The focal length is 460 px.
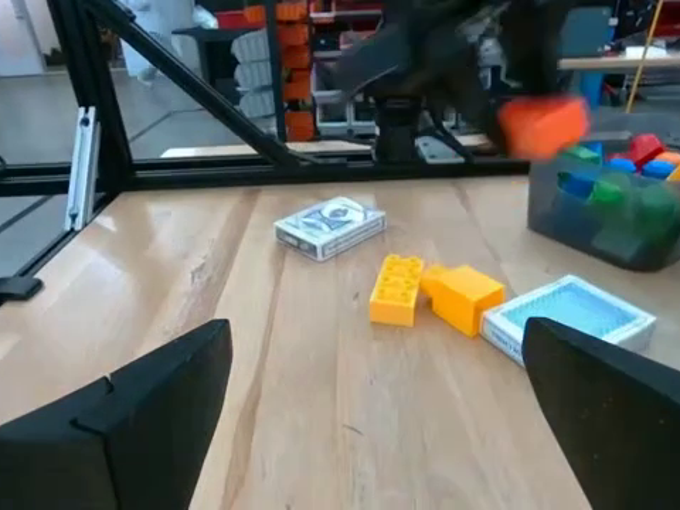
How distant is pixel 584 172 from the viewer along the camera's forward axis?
387 mm

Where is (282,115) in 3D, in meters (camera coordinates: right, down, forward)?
(-0.316, -0.762, 2.519)

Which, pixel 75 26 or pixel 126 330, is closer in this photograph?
pixel 126 330

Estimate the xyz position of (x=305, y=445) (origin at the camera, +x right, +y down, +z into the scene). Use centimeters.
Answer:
(-1.9, 10.2, 24.6)

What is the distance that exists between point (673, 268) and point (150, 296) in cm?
43.4

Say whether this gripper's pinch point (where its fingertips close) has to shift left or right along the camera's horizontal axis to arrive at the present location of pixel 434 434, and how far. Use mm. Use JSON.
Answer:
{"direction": "right", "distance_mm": 42}

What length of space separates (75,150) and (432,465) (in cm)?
50.9

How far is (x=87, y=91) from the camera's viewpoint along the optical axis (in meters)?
0.524

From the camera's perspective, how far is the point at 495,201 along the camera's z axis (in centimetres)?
51.7

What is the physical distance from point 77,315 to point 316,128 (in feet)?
7.392

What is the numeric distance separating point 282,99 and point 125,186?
207.7 centimetres

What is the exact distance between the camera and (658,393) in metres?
0.069

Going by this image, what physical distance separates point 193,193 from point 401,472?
0.444 meters

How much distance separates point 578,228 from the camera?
1.336ft

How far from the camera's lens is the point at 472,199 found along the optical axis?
528mm

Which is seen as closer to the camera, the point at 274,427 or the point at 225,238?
the point at 274,427

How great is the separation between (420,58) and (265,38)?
2411mm

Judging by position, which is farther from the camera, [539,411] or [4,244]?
[4,244]

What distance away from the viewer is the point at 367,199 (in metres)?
0.539

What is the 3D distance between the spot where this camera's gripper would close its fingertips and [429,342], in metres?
0.217

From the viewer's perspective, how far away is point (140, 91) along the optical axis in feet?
14.793

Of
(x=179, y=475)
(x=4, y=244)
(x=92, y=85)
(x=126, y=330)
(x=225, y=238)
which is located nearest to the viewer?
(x=179, y=475)

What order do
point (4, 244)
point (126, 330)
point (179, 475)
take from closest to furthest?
point (179, 475) < point (126, 330) < point (4, 244)

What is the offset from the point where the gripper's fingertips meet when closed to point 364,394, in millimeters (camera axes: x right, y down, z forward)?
(6, 65, 167)

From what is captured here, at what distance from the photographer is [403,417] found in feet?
0.856

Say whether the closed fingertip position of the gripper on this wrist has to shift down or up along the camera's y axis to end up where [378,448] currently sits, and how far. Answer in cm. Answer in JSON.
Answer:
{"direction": "down", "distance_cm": 8.3}

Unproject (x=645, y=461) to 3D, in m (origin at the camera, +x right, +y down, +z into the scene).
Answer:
(0.047, 0.032, 0.071)
